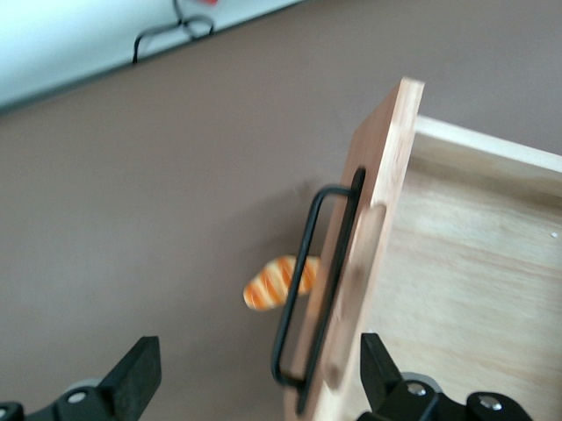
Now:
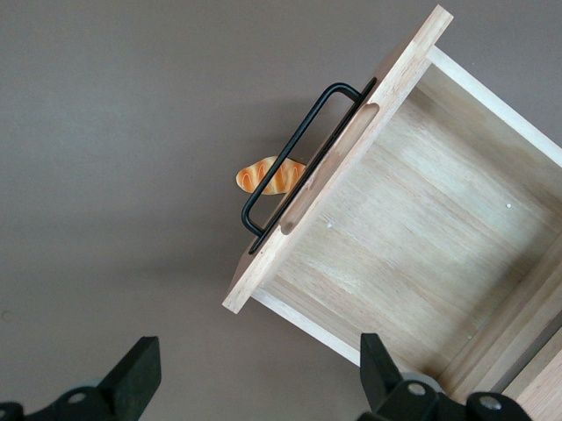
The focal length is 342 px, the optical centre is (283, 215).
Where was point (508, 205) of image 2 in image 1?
[554, 234]
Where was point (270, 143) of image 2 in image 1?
[265, 248]
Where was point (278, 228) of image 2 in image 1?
[324, 384]
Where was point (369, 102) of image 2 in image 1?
[372, 203]
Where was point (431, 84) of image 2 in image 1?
[420, 148]
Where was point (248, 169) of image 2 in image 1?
[254, 284]
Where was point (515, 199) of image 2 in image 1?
[557, 225]
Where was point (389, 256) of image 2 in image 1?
[451, 341]
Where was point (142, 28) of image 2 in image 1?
[101, 183]
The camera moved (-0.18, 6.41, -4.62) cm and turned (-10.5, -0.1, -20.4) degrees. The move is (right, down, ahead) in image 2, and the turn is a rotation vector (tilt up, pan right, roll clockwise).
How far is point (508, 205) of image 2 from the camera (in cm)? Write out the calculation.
Same point in image 1: (554, 234)
Lens distortion: small
With the camera's turn undone = (554, 234) rotated by (10.5, 0.1, 20.4) degrees = (538, 265)
Disparity in y = 265 - 205 = 60 px
Pixels from centre = 265 - 215 = 50 px
Depth = (focal length × move down - pixels from centre × move ahead) / disparity = (342 × 6.41 - 50 × (-4.62)) / 60 = (2192.22 - (-231)) / 60 = 2423.22 / 60 = 40.4 cm
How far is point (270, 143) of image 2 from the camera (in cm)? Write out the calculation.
Same point in image 1: (265, 248)
Lens distortion: small
With the camera's turn undone = (265, 248) rotated by (10.5, 0.1, 20.4) degrees = (266, 178)
Disparity in y = 178 - 143 = 35 px
Pixels from centre = 178 - 215 = -37 px
Depth = (focal length × move down - pixels from centre × move ahead) / disparity = (342 × 6.41 - (-37) × (-4.62)) / 35 = (2192.22 - 170.94) / 35 = 2021.28 / 35 = 57.8 cm
